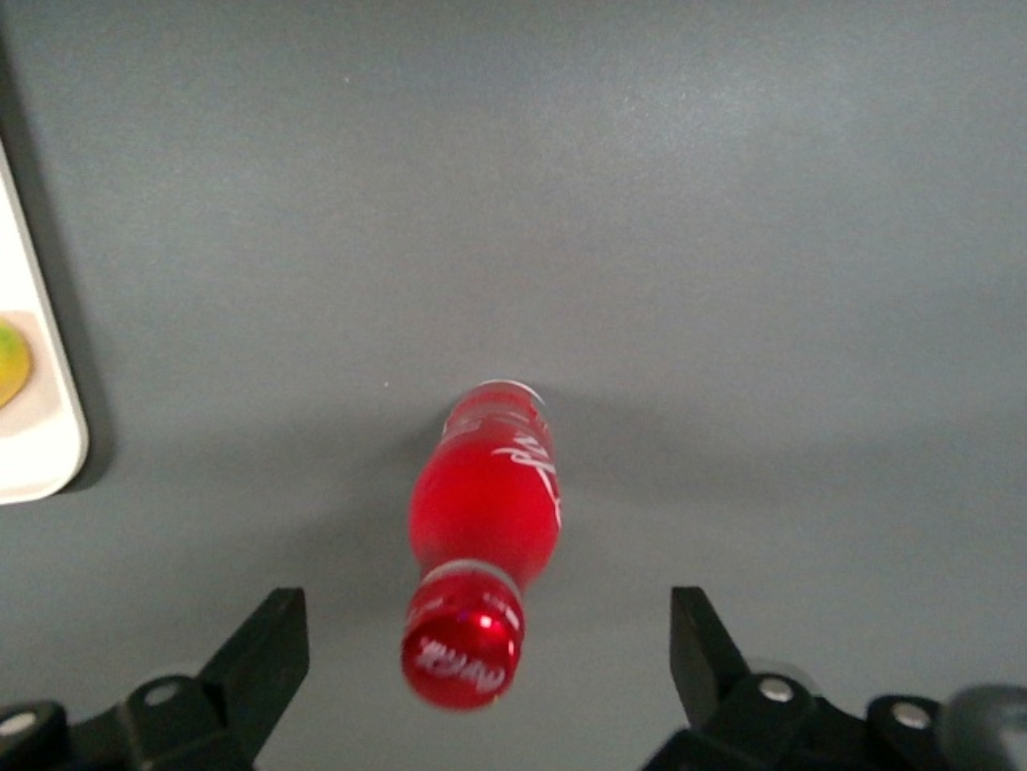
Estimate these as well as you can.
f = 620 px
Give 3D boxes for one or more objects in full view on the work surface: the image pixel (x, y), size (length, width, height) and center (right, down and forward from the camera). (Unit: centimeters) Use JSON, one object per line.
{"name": "red bottle", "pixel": [485, 519], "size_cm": [4.3, 3.8, 18.0], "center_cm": [-0.8, 3.1, 21.6]}

